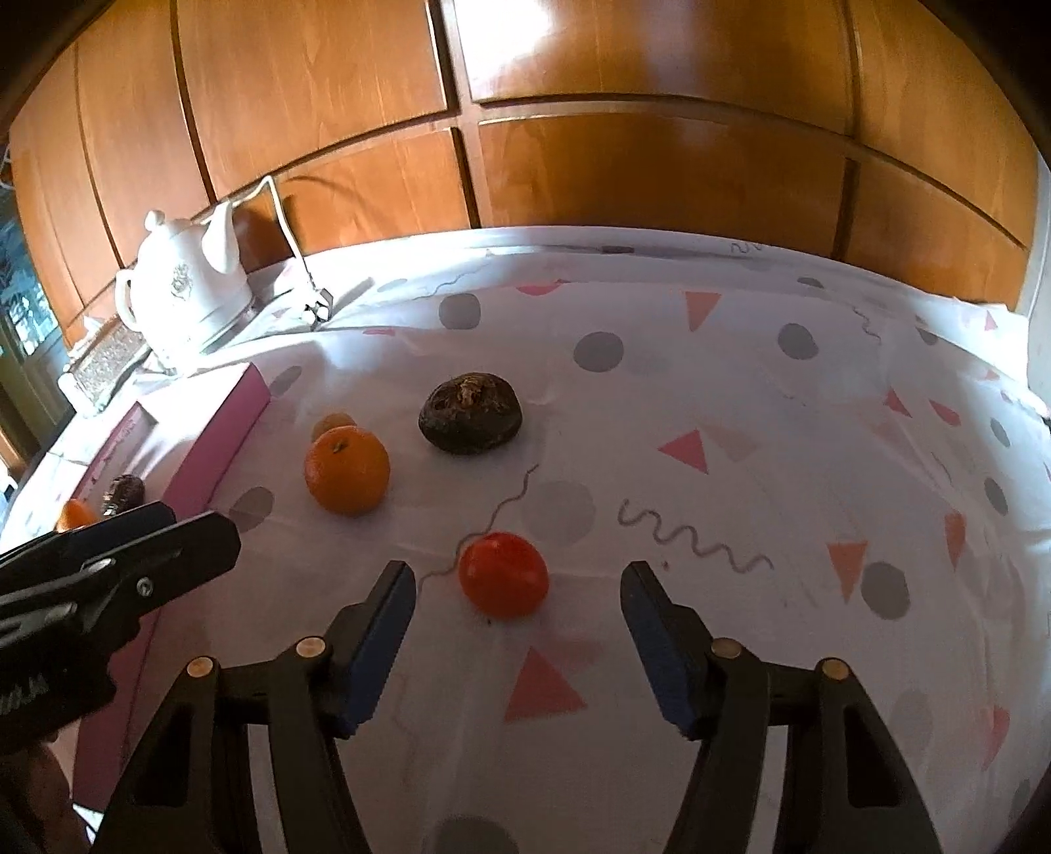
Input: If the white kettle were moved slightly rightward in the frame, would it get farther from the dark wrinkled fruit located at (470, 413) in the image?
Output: no
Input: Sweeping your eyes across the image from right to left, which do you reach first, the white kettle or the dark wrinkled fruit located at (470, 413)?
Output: the dark wrinkled fruit
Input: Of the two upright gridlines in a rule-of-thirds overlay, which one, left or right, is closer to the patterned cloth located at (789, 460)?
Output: right
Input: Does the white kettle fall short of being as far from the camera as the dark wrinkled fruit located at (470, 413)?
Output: no
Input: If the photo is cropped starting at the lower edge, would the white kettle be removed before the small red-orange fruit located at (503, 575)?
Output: no
